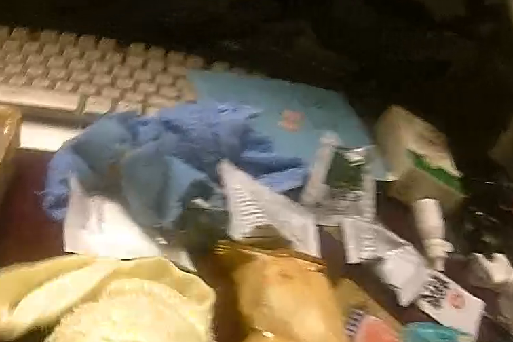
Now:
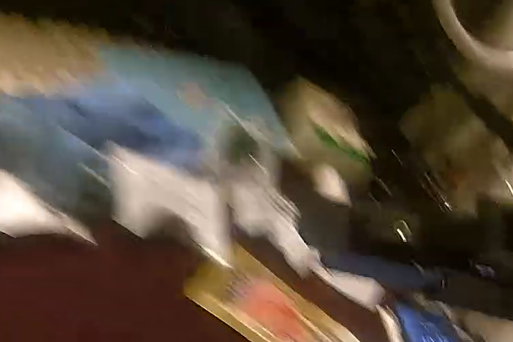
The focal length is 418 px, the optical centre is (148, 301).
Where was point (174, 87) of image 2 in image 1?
[268, 113]
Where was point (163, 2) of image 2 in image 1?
[248, 26]
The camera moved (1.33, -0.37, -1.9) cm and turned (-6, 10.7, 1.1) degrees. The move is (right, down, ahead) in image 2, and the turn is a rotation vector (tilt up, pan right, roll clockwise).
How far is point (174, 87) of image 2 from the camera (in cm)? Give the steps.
Same point in image 1: (268, 113)
Lens distortion: too large to triangulate
Depth ≈ 27.7 cm
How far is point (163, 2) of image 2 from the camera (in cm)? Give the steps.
Same point in image 1: (248, 26)
Lens distortion: too large to triangulate
Depth ≈ 27.9 cm
